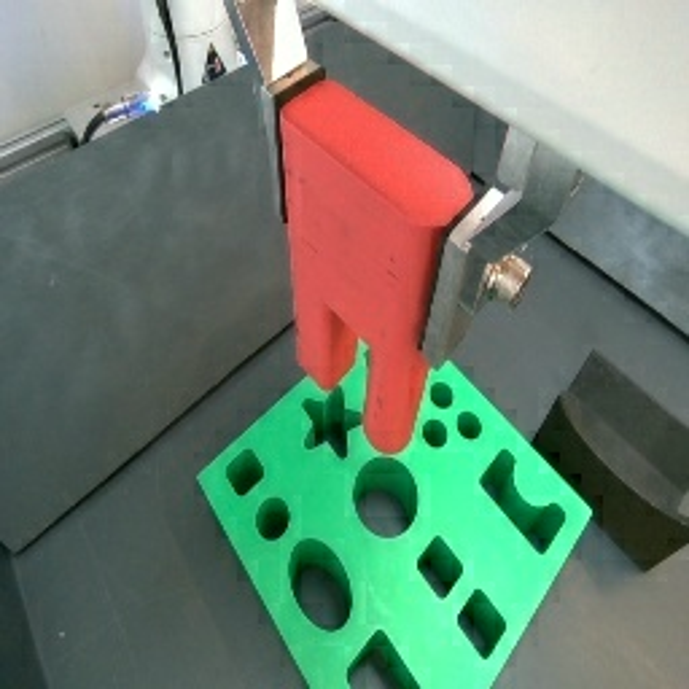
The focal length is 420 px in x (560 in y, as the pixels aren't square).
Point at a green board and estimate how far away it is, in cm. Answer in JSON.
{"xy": [440, 555], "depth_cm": 33.9}
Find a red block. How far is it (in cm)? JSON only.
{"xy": [372, 205], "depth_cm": 12.1}
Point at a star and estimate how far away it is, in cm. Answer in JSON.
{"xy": [332, 421], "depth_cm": 39.3}
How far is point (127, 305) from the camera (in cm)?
39.5
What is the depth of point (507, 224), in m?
0.099
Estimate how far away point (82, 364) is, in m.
0.378
